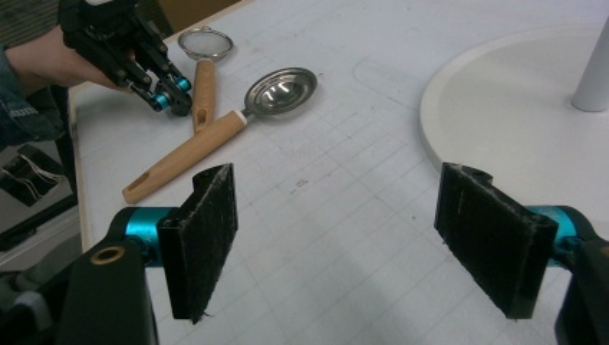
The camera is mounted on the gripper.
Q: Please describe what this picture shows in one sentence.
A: Two kitchen utensils with wooden handles and metal heads lie on a white surface with faint grid lines, with black gripper jaws in the foreground, a hand with another black gripper device at the upper left, and a round white object at the right.
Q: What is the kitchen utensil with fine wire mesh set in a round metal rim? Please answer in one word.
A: Strainer
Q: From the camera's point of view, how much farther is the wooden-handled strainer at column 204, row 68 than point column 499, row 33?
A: about 7.0 cm
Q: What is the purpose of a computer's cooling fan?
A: It moves air to carry heat away from the computer's components.
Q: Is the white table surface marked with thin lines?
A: Yes, it is.
